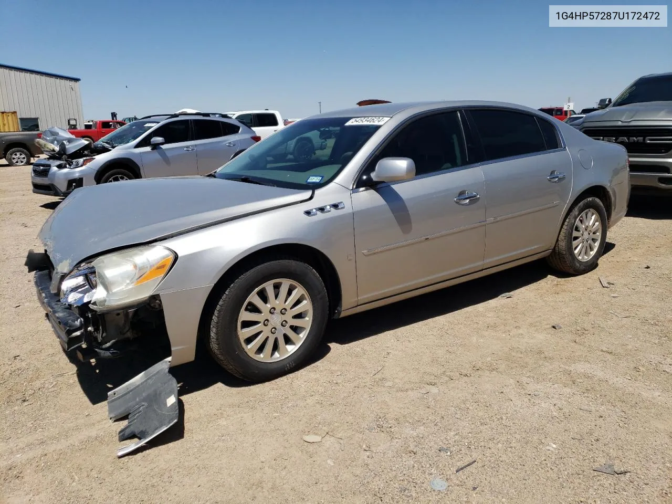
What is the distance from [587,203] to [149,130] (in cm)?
794

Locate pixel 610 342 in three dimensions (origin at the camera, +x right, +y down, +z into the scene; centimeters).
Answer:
(194, 64, 381)

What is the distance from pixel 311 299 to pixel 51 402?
163cm

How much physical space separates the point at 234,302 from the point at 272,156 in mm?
1674

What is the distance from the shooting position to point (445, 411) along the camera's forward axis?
2963 mm

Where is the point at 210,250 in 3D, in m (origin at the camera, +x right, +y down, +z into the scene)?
(-0.69, -0.01, 2.97)

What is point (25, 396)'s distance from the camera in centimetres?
322

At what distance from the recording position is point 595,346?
3740 millimetres

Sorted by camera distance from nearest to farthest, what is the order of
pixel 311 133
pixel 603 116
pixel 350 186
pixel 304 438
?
pixel 304 438, pixel 350 186, pixel 311 133, pixel 603 116

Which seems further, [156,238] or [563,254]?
[563,254]

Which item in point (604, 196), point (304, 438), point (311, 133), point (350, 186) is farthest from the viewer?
point (604, 196)

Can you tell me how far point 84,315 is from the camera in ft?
9.25

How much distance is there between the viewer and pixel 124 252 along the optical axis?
289 cm

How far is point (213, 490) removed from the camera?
2.39 m

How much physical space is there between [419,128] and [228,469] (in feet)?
8.75

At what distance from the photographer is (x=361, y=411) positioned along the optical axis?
9.79ft

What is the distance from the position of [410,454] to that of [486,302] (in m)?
2.31

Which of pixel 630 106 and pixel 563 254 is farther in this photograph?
pixel 630 106

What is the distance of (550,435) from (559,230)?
2571 millimetres

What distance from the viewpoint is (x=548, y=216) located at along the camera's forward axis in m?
4.65

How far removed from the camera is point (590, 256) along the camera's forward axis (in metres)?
5.19

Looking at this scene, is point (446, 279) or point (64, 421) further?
point (446, 279)

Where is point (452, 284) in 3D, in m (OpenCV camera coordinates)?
(0.91, 0.25, 4.21)
